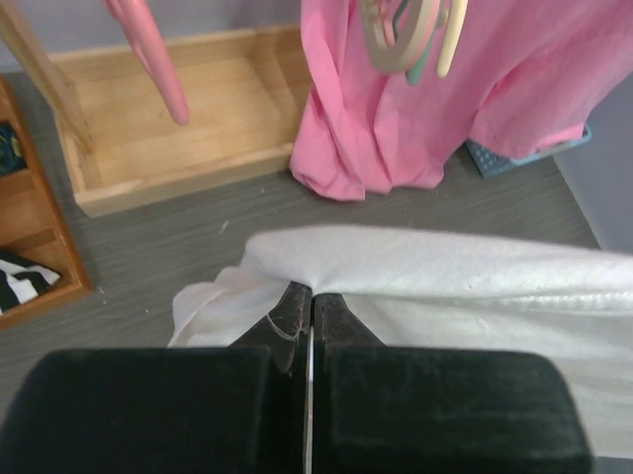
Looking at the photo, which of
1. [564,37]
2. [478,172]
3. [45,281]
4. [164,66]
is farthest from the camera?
[478,172]

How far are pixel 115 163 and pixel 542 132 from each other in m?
0.594

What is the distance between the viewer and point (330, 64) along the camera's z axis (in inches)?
23.24

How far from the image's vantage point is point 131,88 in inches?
24.04

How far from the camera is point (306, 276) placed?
0.461 ft

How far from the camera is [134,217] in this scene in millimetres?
560

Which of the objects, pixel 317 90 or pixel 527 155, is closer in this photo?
pixel 527 155

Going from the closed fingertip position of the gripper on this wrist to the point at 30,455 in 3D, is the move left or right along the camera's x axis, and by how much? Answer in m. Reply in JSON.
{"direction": "left", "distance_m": 0.020}

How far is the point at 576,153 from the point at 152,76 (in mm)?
844

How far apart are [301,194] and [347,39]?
0.243m

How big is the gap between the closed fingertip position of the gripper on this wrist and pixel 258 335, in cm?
6.3

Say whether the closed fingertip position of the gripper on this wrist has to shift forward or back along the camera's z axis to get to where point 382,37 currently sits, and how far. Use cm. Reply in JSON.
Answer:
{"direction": "forward", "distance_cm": 11.7}

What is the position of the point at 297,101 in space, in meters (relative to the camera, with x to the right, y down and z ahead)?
(-0.034, -0.240, 0.677)

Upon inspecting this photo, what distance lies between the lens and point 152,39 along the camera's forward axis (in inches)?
7.49

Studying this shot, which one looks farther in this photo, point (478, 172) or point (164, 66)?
point (478, 172)

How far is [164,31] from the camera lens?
25.24 inches

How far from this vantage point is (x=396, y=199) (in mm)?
671

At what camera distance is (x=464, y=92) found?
56.1 cm

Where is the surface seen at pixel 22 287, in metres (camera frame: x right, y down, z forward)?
(-0.343, 0.058, 0.446)

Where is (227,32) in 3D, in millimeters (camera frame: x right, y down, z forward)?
(-146, -340, 633)

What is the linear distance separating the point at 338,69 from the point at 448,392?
24.85 inches

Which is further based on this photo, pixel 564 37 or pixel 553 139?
pixel 553 139

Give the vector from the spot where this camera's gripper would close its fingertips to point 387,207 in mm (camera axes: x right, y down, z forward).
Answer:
(122, -69, 513)

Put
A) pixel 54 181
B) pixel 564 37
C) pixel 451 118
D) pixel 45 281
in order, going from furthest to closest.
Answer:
pixel 451 118
pixel 54 181
pixel 45 281
pixel 564 37

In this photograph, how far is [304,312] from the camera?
103 mm

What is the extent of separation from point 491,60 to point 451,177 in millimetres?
244

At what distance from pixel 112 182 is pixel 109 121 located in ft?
0.332
